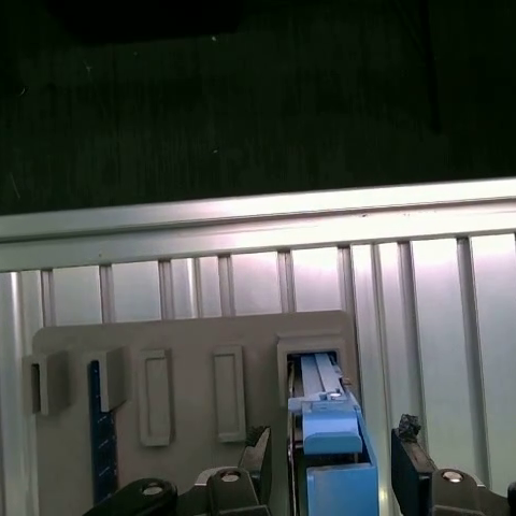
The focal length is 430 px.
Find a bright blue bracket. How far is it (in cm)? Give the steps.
Pixel: (330, 409)
Edges: (288, 407), (356, 401)
Apparent span = √((356 - 288)² + (407 - 401)²) = 68 px
True span ≈ 2.4 cm
Distance from the camera = focal length × true span / apparent span = 430 × 2.4 / 68 = 15.2 cm
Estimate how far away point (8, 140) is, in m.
1.103
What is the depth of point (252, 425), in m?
0.267
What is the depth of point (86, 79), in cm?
110.9
